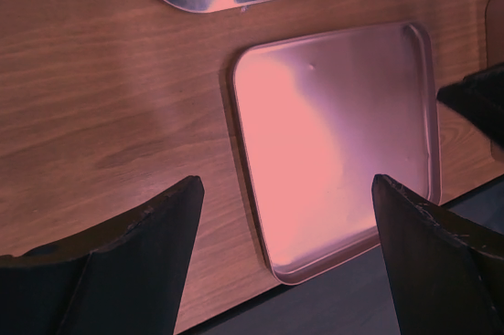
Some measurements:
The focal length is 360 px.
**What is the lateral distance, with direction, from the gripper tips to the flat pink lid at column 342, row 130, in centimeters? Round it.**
5 centimetres right

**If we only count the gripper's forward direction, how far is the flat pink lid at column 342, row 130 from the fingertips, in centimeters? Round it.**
~11 centimetres

